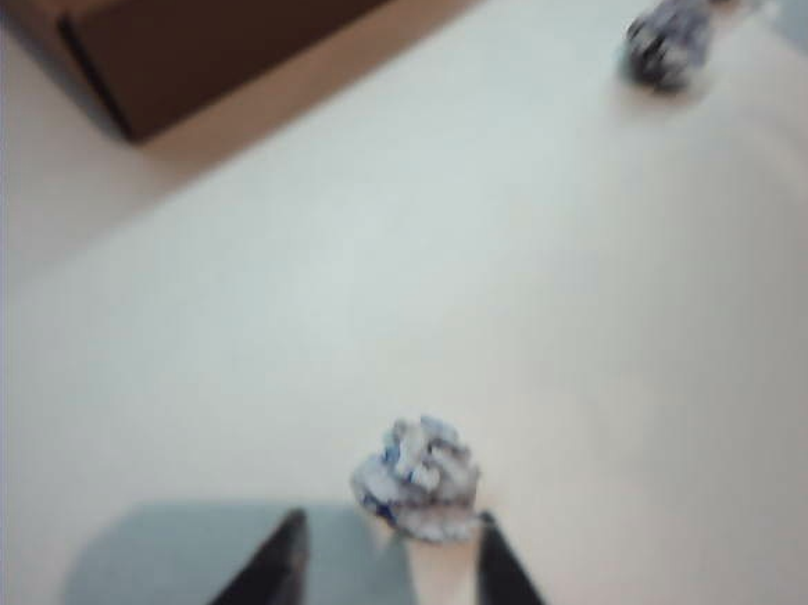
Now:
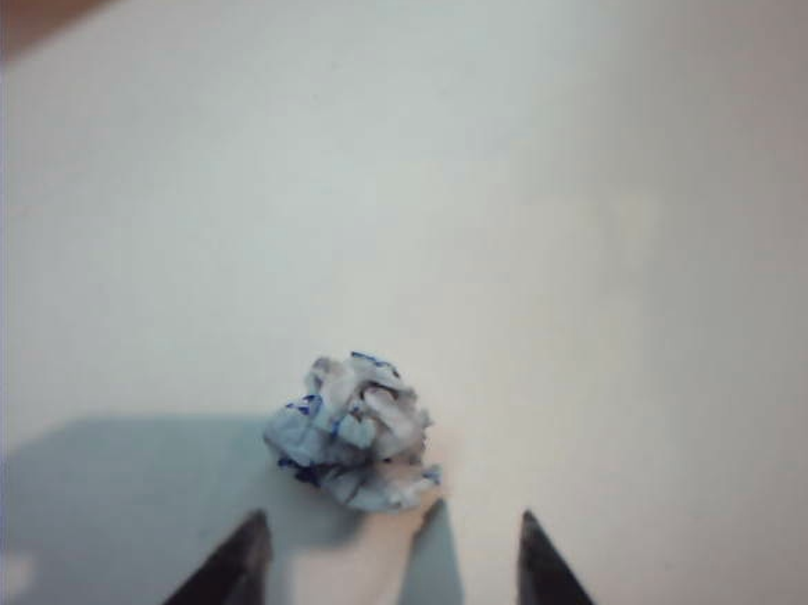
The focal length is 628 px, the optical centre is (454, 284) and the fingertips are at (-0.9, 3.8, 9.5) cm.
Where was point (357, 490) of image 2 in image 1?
[423, 524]
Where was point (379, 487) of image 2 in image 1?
[440, 523]
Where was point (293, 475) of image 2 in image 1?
[373, 511]
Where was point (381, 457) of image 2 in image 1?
[442, 498]
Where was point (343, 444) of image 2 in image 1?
[415, 486]
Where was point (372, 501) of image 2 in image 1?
[434, 533]
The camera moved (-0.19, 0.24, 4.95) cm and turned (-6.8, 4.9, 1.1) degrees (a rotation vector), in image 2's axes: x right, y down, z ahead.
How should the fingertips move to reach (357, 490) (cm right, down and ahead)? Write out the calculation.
Same point in image 1: (423, 524)
Lens distortion: small
With the camera's turn undone = (423, 524) rotated by (6.8, -4.9, -1.1) degrees = (375, 444)
Parallax in y = 444 - 490 = -46 px
Pixels from centre = 444 - 284 = 160 px
Depth = (focal length * move down - pixels from centre * move ahead) / parallax = (628 * 0.24 - 160 * 4.95) / (-46) = (150.72 - 792) / (-46) = -641.28 / (-46) = 13.9 cm
Right of the camera = (x - centre x) * depth / focal length = (357 - 454) * 13.9 / 628 = -2.1 cm
Down from the camera = (y - centre y) * depth / focal length = (490 - 284) * 13.9 / 628 = 4.6 cm
Offset = (right, down, depth) - fingertips = (-2.1, 4.6, 13.9) - (-0.9, 3.8, 9.5) = (-1.2, 0.8, 4.4) cm
Would the fingertips close on that exact spot? no
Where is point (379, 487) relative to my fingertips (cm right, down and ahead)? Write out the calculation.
Same point in image 1: (440, 523)
Lens distortion: small
With the camera's turn undone = (440, 523) rotated by (6.8, -4.9, -1.1) degrees = (391, 443)
Parallax in y = 443 - 487 = -44 px
Pixels from centre = 443 - 284 = 159 px
Depth = (focal length * move down - pixels from centre * move ahead) / parallax = (628 * 0.24 - 159 * 4.95) / (-44) = (150.72 - 787.05) / (-44) = -636.33 / (-44) = 14.5 cm
Right of the camera = (x - centre x) * depth / focal length = (379 - 454) * 14.5 / 628 = -1.7 cm
Down from the camera = (y - centre y) * depth / focal length = (487 - 284) * 14.5 / 628 = 4.7 cm
Offset = (right, down, depth) - fingertips = (-1.7, 4.7, 14.5) - (-0.9, 3.8, 9.5) = (-0.8, 0.9, 5.0) cm
Would the fingertips close on that exact spot? no
